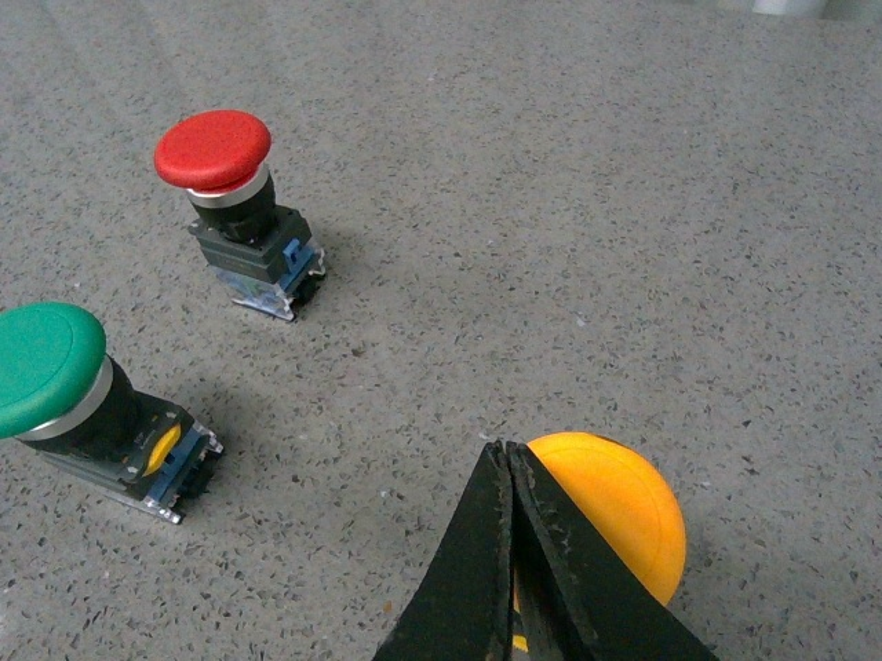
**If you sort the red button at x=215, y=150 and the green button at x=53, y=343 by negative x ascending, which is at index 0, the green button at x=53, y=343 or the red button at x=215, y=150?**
the red button

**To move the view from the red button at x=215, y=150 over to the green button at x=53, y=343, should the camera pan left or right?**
left

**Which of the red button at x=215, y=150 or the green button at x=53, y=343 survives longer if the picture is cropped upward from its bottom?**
the red button

